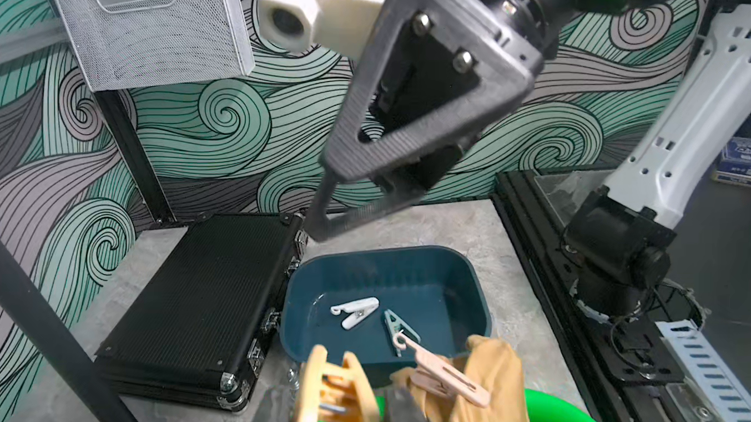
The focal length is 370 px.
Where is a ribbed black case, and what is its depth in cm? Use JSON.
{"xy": [185, 345], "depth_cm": 45.7}
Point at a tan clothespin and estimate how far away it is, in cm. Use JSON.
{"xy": [437, 376], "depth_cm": 29.2}
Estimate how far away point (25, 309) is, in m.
0.263
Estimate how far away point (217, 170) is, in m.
0.793
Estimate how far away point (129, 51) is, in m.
0.581
